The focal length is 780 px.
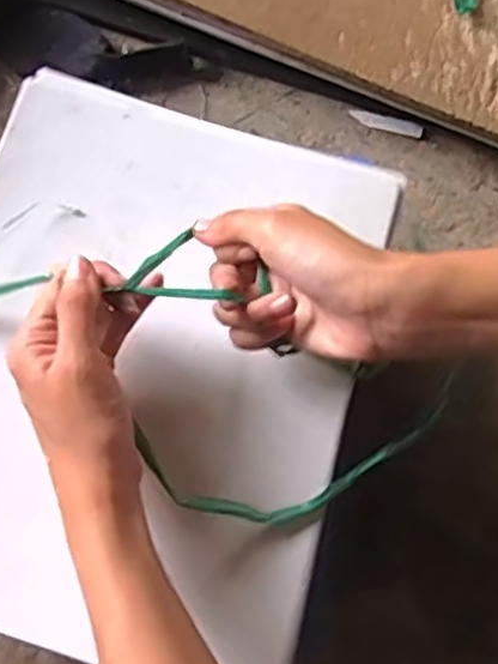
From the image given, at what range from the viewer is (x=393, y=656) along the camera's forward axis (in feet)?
1.813

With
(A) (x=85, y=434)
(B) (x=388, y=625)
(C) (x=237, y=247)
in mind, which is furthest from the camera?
(B) (x=388, y=625)

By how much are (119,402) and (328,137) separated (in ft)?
1.182

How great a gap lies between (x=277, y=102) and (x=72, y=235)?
0.908ft

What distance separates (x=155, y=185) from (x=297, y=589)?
22.5cm

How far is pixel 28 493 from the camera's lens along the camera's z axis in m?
0.398

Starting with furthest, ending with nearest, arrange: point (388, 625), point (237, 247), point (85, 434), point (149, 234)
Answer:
point (388, 625)
point (149, 234)
point (237, 247)
point (85, 434)

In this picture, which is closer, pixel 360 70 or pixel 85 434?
pixel 85 434

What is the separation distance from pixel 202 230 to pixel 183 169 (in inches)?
2.56

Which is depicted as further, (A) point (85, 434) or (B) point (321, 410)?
(B) point (321, 410)

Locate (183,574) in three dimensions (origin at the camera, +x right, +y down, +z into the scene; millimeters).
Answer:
(-32, 116, 388)

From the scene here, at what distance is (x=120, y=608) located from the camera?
312 mm

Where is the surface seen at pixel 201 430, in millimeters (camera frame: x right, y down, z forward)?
(-25, 50, 408)

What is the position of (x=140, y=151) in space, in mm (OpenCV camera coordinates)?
(-62, -104, 435)

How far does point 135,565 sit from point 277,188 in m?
0.216

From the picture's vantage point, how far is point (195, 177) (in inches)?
17.15

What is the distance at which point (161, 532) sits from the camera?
39.1cm

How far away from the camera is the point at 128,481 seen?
0.342 metres

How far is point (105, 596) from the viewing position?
1.035 feet

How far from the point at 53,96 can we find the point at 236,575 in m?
0.280

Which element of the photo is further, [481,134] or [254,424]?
[481,134]

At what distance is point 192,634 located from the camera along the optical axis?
324 millimetres

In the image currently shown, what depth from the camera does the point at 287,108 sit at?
2.065 feet
